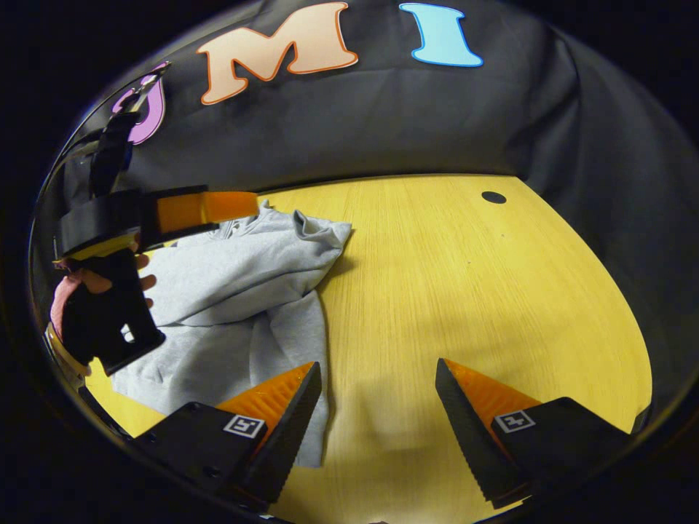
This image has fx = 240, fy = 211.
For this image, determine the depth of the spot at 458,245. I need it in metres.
That's 0.310 meters.

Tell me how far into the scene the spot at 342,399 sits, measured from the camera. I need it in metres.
0.186 meters, roughly.

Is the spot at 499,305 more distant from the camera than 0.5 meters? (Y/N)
N

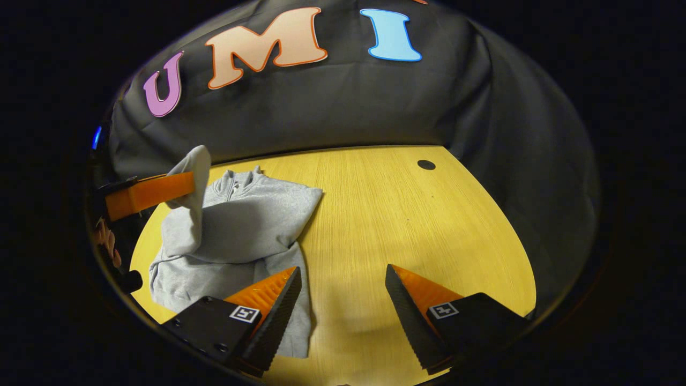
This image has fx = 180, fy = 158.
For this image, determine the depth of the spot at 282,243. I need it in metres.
That's 0.242 meters.

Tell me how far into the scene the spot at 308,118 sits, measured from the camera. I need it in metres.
0.446 meters, roughly.

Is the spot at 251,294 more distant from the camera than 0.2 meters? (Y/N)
N

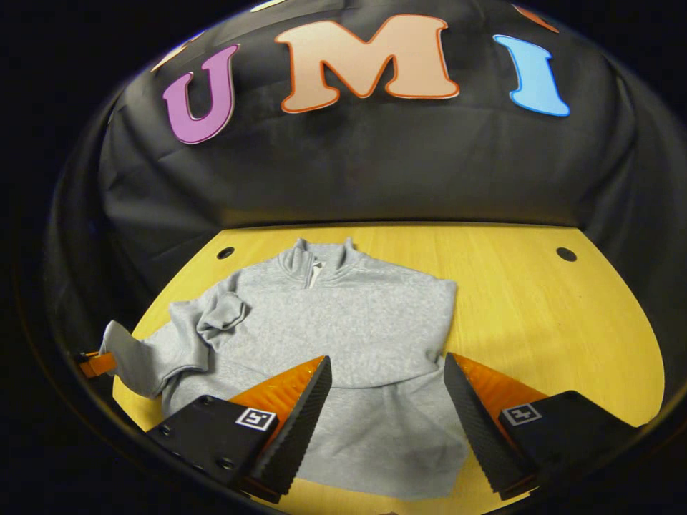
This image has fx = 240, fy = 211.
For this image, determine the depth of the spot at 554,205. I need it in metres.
That's 0.364 meters.

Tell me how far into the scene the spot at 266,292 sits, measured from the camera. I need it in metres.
0.407 meters, roughly.

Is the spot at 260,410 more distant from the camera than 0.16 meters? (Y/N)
N

